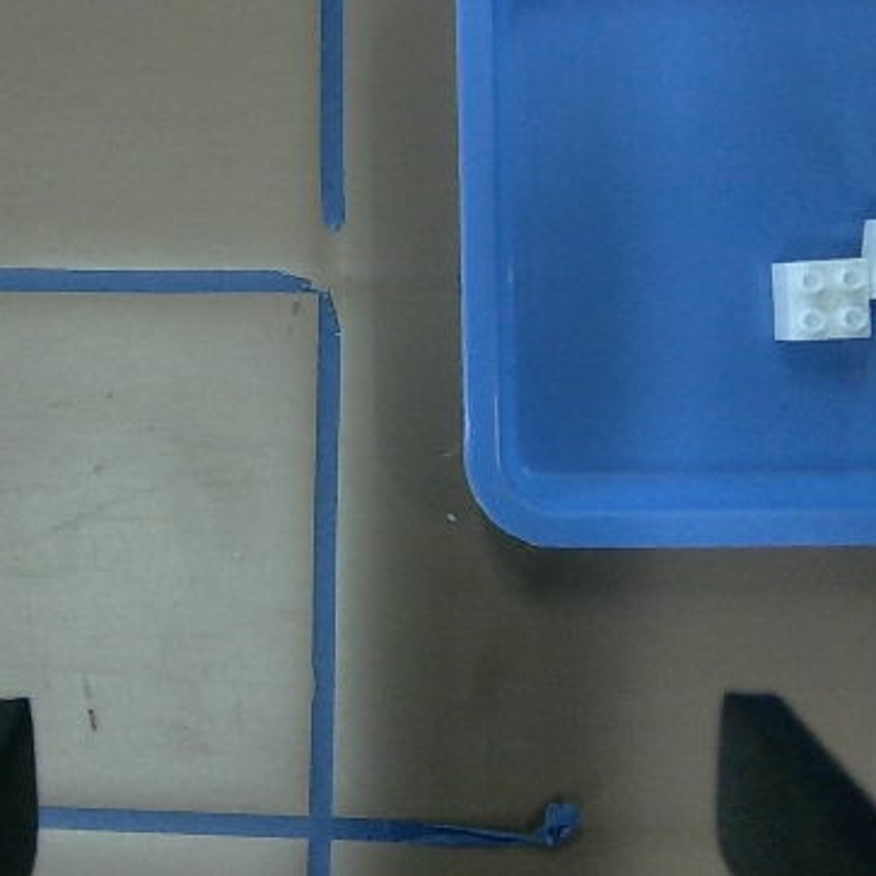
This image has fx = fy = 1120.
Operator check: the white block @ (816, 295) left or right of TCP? Right.
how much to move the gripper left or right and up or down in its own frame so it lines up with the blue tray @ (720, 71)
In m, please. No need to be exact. Right 0.17 m and up 0.12 m.
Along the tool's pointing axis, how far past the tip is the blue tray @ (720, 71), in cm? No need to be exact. 33 cm.
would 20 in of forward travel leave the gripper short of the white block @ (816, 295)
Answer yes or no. No.
